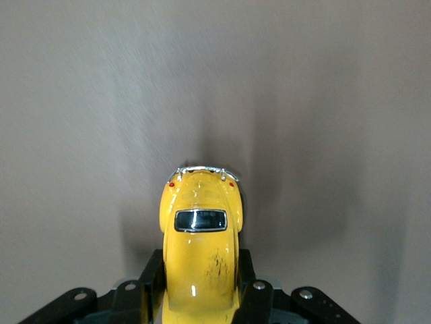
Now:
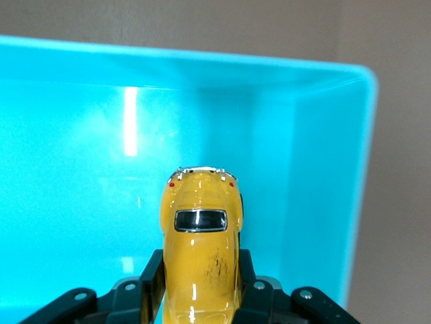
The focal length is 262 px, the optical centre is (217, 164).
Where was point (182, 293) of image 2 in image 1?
moved
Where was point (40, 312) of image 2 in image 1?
on the gripper
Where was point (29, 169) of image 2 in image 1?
out of view
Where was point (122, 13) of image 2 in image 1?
[99, 275]
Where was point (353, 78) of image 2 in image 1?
out of view
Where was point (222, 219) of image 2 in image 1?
moved
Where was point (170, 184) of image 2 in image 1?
moved
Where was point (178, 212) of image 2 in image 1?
moved
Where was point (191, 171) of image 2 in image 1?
moved
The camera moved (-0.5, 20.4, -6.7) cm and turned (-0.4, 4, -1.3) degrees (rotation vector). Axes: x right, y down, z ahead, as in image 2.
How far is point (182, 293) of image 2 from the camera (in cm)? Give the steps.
In image 1: it moved, so can't triangulate
Depth ~ 12.6 cm
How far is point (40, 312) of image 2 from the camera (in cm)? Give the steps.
In image 1: it moves with the camera, so can't triangulate
Depth ~ 9.9 cm
